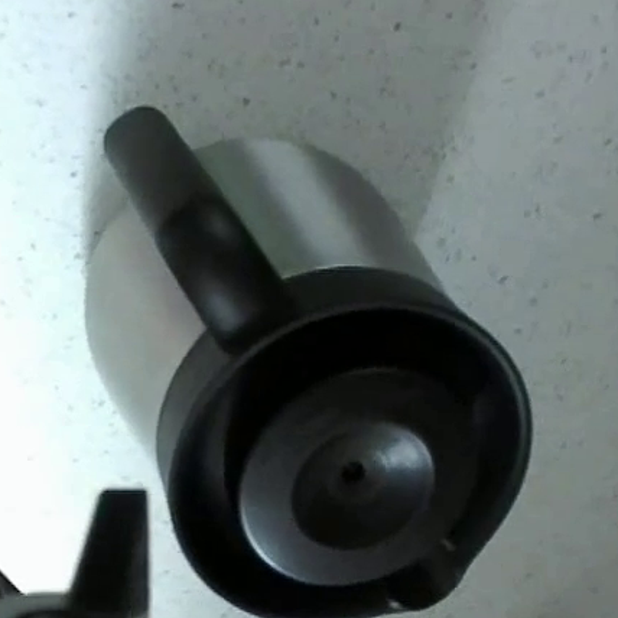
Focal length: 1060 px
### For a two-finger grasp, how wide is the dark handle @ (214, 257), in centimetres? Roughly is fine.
3

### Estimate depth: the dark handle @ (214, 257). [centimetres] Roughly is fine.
33

